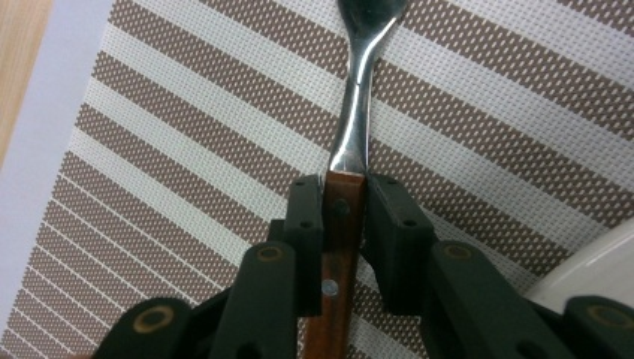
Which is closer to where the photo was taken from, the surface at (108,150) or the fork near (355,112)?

the fork near (355,112)

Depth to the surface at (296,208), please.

about 0.082 m

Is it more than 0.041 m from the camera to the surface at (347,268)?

yes

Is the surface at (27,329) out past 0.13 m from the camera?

yes

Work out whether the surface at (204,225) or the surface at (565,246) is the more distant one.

the surface at (204,225)

